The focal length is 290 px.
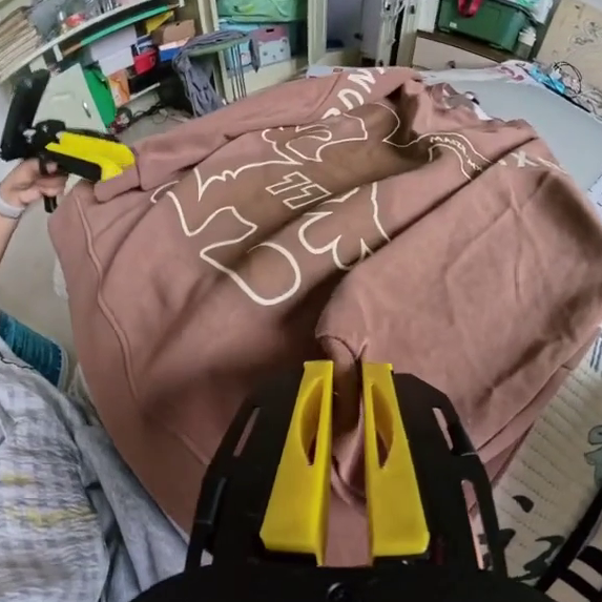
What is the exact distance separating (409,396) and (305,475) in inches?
1.74

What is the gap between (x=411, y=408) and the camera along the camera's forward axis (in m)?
0.084

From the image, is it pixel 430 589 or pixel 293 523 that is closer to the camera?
pixel 430 589

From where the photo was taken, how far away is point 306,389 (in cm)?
9.9

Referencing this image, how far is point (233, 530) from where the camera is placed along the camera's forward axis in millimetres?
54

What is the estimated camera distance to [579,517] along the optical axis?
10.9 centimetres

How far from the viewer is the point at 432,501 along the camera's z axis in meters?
0.053

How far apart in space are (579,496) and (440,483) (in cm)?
19.9

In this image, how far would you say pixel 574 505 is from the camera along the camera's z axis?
0.379 feet

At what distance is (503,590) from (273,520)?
5.2 centimetres

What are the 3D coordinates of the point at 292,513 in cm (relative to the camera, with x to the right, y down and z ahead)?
(-0.4, 4.8, 5.6)

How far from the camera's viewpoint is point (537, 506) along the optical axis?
0.124 meters

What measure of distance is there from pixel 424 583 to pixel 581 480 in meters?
0.219

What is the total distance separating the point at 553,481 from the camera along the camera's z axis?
0.130m

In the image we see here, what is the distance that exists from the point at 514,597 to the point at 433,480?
0.035 metres

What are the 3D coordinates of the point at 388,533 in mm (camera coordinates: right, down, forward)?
(18, 50, 49)

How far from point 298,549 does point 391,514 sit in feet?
0.075

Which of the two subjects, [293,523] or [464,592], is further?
[293,523]

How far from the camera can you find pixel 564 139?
1.543 feet

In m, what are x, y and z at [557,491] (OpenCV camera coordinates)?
(0.180, 0.126, 0.125)
